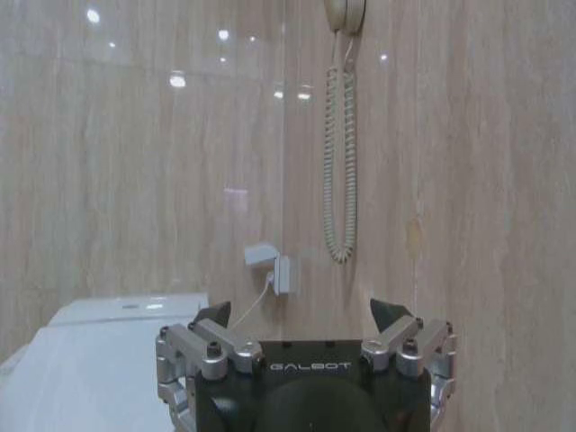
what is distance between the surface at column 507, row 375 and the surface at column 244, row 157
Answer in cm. 88.4 cm
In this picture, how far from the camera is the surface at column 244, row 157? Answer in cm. 98.5 cm
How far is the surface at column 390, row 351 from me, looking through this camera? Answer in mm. 125 mm
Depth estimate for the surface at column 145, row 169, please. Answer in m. 0.914 m
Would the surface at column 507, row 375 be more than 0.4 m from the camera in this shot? No
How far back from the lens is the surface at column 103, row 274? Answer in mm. 880 mm
